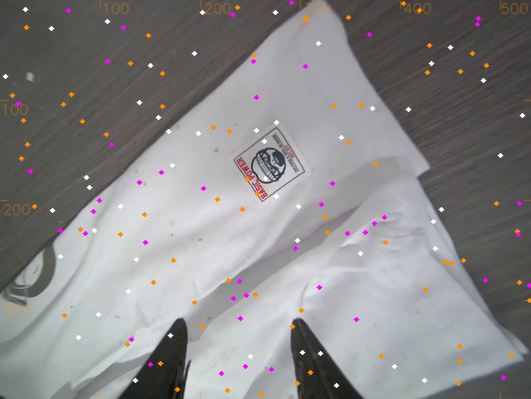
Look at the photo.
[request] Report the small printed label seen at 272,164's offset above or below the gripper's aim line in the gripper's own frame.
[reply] up by 1.5 inches
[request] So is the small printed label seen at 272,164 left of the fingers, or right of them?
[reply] right
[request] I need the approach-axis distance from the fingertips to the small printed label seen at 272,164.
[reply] 3.4 inches
